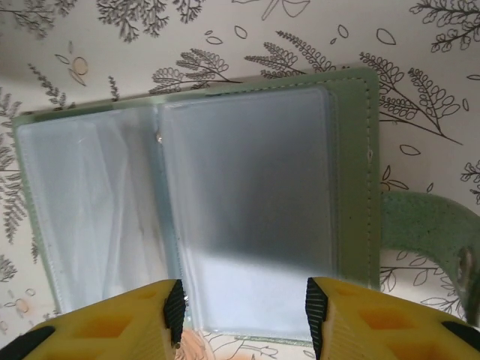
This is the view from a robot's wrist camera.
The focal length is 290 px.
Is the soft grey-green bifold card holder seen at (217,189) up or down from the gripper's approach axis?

up

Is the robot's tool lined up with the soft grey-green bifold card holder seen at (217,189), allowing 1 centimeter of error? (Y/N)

N

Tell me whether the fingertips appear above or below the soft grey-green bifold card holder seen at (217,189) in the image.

below

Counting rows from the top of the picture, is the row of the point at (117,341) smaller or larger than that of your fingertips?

larger

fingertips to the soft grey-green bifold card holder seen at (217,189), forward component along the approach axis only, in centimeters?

~2.8 centimeters

